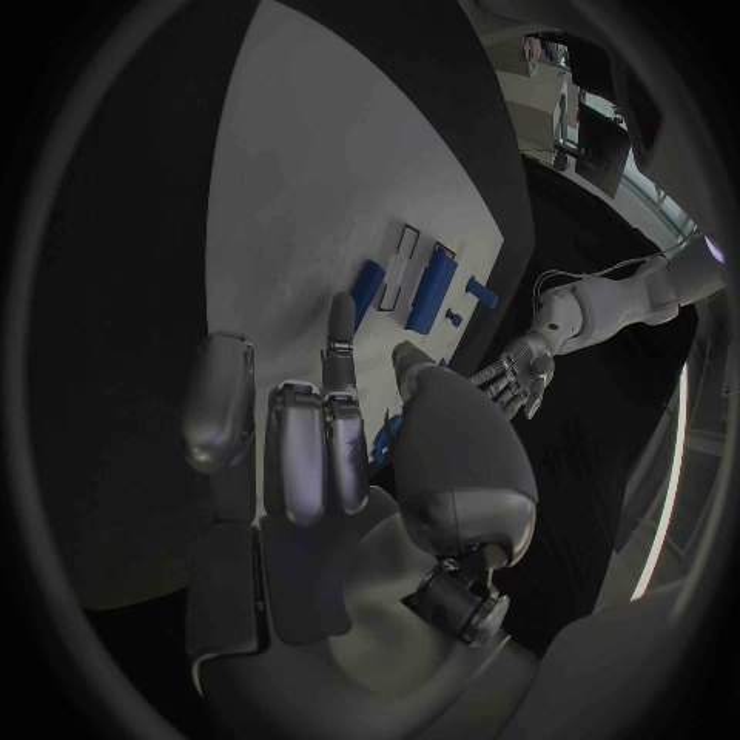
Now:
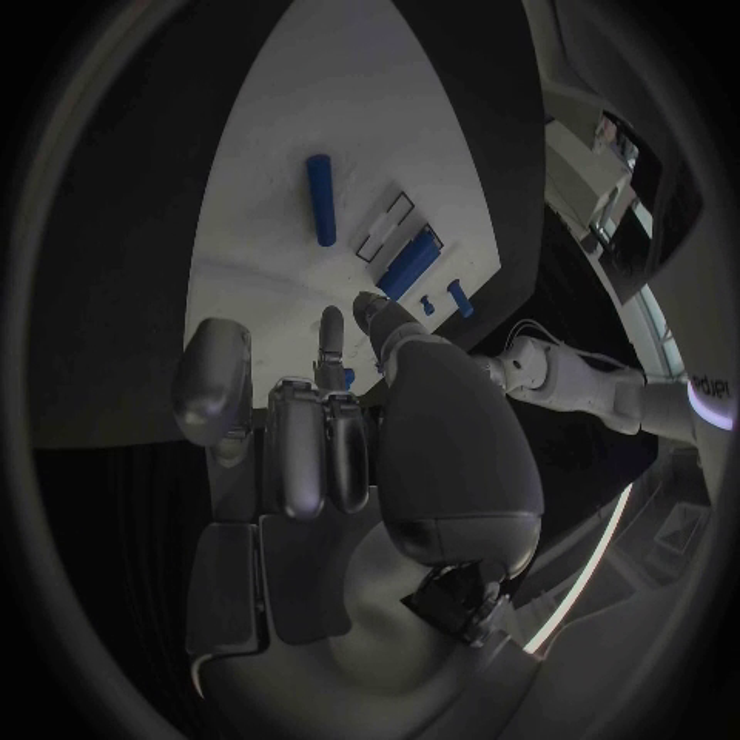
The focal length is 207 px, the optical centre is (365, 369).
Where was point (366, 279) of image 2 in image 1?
[393, 328]
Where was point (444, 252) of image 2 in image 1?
[457, 259]
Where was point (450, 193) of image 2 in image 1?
[444, 199]
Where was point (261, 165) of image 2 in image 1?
[258, 270]
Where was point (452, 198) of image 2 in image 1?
[447, 203]
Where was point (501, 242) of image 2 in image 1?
[498, 216]
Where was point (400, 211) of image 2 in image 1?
[408, 245]
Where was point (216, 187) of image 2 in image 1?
[218, 314]
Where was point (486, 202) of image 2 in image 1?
[475, 188]
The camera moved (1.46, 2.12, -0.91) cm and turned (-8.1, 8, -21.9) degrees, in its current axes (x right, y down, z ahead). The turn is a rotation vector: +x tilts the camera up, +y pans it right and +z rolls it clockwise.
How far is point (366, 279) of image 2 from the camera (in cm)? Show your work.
In image 1: (393, 328)
Lens distortion: too large to triangulate
Depth by eye ≈ 20.9 cm
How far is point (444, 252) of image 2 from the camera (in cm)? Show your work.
In image 1: (457, 259)
Lens distortion: too large to triangulate
Depth by eye ≈ 22.0 cm
